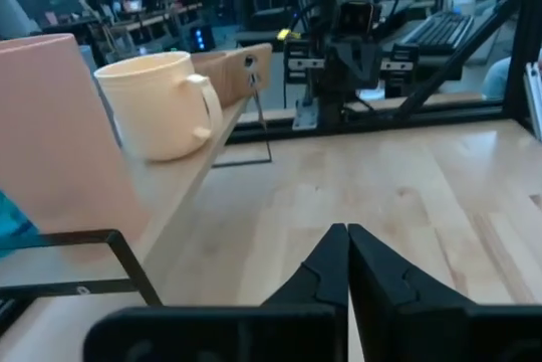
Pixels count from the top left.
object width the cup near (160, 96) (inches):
4
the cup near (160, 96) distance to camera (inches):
11
